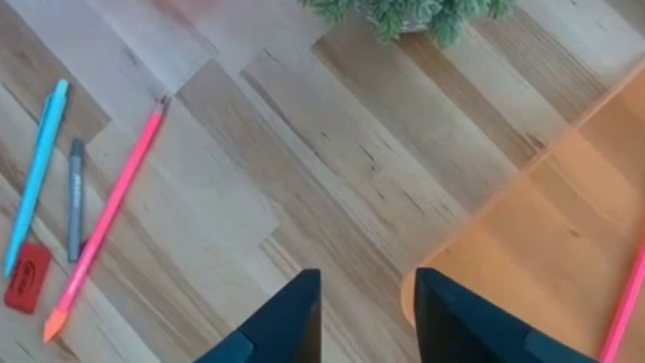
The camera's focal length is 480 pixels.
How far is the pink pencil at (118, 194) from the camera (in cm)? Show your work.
Real size ≈ 19.1 cm
Edges: (45, 341), (166, 99)
Size in pixels = √((166 - 45)² + (341 - 99)²) = 271 px
Distance = focal length · real size / size in pixels = 480 · 19.1 / 271 = 33.8 cm
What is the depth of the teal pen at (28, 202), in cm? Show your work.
Real size ≈ 14.5 cm
Edges: (10, 274), (61, 80)
Size in pixels = √((61 - 10)² + (274 - 80)²) = 201 px
Distance = focal length · real size / size in pixels = 480 · 14.5 / 201 = 34.6 cm
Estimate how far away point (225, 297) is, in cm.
32.7
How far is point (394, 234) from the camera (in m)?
0.32
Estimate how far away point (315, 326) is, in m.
0.09
